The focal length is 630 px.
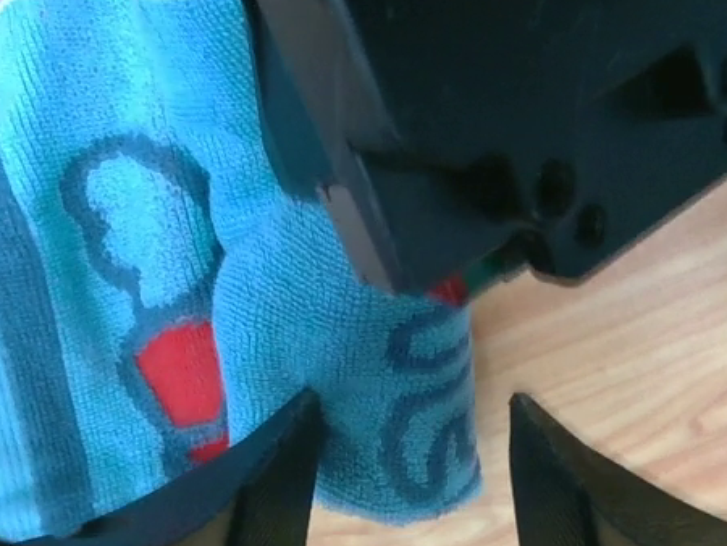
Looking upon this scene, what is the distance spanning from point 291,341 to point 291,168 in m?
0.035

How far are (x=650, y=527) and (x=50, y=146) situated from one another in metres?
0.147

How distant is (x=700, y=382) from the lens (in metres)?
0.158

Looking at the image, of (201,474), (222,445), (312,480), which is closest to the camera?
(201,474)

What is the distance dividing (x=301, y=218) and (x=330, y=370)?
0.104ft

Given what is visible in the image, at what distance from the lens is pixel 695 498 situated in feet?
0.542

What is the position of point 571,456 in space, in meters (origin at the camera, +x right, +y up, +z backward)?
(0.032, -0.029, -0.094)

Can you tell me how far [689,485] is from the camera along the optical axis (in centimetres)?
16.5

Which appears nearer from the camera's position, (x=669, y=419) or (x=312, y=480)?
(x=312, y=480)

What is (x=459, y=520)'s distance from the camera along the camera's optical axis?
0.582ft

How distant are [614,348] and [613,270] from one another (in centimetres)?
2.1

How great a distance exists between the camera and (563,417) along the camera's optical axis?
166mm

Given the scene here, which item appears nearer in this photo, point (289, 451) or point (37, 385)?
point (289, 451)

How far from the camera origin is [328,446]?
13.5 centimetres

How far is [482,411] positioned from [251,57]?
105 mm

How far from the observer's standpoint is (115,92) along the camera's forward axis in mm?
152

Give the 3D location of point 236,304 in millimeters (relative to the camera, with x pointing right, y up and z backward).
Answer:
(-26, -7, -134)

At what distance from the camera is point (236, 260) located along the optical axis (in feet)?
0.439

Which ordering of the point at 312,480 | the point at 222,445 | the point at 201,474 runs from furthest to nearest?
the point at 222,445
the point at 312,480
the point at 201,474

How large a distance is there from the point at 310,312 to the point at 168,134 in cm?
5.3

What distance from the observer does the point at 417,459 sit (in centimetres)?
13.4

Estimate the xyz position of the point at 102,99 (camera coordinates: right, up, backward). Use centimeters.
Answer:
(-6.0, 4.0, -15.3)

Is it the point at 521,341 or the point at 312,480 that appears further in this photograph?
the point at 521,341
